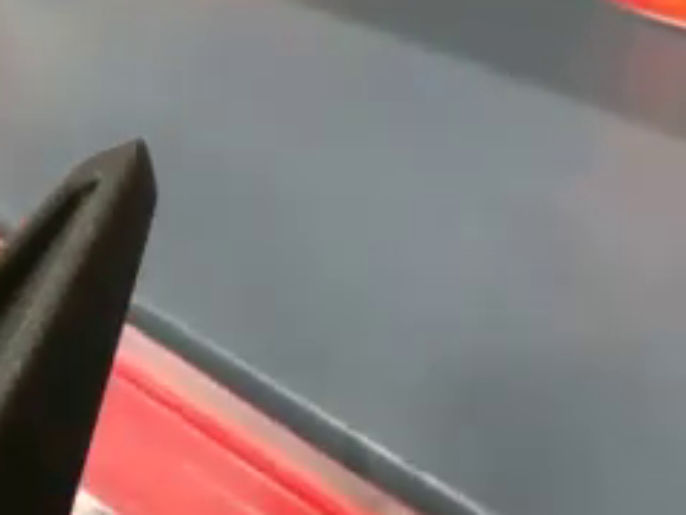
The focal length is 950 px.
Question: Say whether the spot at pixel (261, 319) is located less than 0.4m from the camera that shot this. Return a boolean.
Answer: True

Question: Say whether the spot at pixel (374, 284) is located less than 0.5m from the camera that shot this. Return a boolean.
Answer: True

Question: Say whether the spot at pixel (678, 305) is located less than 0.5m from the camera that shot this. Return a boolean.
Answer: True

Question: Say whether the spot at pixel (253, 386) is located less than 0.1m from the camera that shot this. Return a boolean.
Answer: False

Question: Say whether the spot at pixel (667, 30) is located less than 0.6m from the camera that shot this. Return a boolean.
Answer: True

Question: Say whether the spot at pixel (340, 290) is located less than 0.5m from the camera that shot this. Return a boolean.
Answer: True

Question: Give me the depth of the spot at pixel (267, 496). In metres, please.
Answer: 0.216

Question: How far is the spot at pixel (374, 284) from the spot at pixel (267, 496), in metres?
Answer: 0.061

